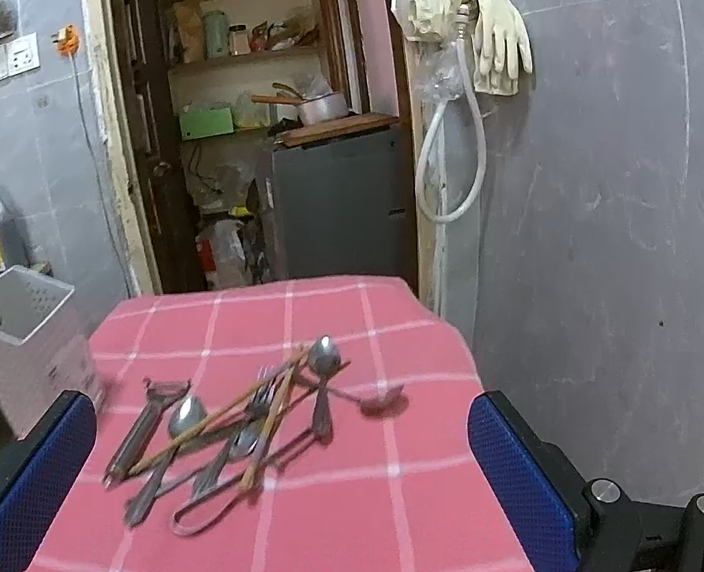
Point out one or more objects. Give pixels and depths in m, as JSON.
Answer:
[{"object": "holder", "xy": [24, 353], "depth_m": 0.300}]

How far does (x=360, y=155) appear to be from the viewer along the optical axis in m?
1.340

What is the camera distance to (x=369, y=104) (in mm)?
1891

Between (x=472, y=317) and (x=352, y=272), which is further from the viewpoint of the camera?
(x=352, y=272)

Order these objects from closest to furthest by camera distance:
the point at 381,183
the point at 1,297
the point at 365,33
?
the point at 1,297 < the point at 381,183 < the point at 365,33

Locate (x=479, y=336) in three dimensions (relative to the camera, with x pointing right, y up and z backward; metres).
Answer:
(0.349, -0.136, -1.163)

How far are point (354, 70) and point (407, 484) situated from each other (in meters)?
1.984

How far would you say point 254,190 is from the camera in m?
1.891

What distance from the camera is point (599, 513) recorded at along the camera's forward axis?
2.57 inches

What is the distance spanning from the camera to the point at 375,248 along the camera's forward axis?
4.812 feet

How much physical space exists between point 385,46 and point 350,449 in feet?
5.108

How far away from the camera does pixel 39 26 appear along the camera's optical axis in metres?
0.660

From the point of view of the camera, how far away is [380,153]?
4.445ft

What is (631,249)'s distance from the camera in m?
0.577

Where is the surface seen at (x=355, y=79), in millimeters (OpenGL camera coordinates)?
(45, 971, -1939)

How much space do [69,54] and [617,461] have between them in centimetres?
133.1

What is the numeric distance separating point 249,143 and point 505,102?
1.535 metres

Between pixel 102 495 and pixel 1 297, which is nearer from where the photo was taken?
pixel 102 495
